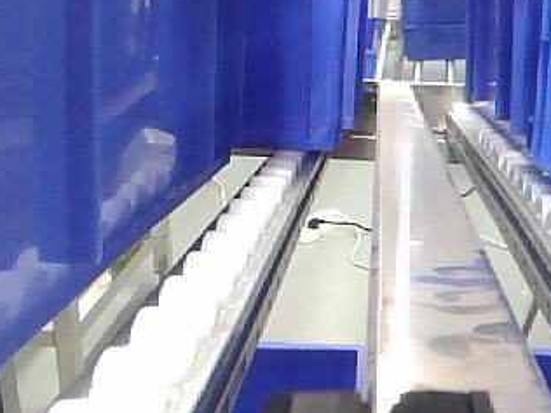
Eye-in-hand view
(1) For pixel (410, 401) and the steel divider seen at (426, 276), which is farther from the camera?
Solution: the steel divider seen at (426, 276)
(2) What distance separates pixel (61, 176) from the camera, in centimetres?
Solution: ~28.3 centimetres
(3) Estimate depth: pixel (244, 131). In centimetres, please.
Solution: ~64.6 centimetres
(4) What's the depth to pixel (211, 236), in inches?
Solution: ~16.7 inches
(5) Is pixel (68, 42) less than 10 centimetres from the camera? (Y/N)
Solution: N
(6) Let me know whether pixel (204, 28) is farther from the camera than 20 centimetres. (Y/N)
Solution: Y
